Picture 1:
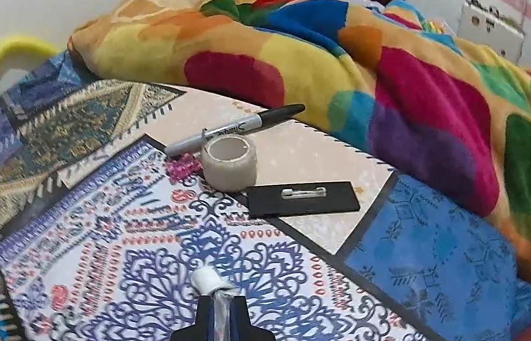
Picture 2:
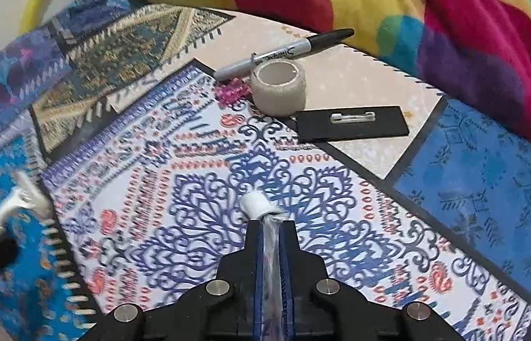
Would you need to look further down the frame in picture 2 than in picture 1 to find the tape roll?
no
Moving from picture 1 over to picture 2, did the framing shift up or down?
down
